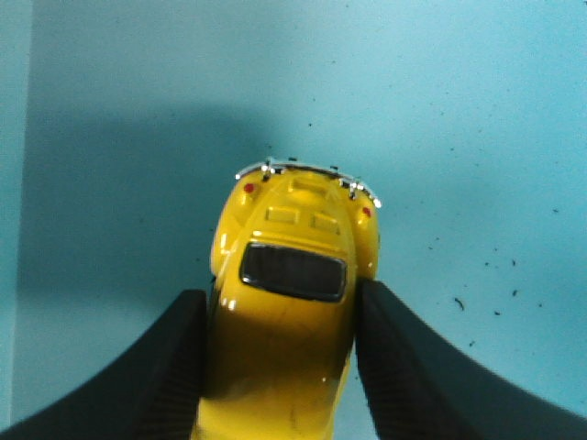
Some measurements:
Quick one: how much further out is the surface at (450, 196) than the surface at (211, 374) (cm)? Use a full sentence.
Taking the surface at (211, 374) as the reference, the surface at (450, 196) is farther away by 6.7cm.
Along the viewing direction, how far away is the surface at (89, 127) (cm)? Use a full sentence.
Seen from the camera, the surface at (89, 127) lies at a depth of 17.4cm.
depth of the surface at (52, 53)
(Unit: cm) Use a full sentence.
The range from the camera to the surface at (52, 53) is 17.6cm.
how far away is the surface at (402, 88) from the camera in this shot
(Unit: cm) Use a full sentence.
In camera coordinates, the surface at (402, 88) has a depth of 17.7cm.
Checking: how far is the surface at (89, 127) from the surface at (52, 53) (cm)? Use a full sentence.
The actual distance between the surface at (89, 127) and the surface at (52, 53) is close to 3.3cm.
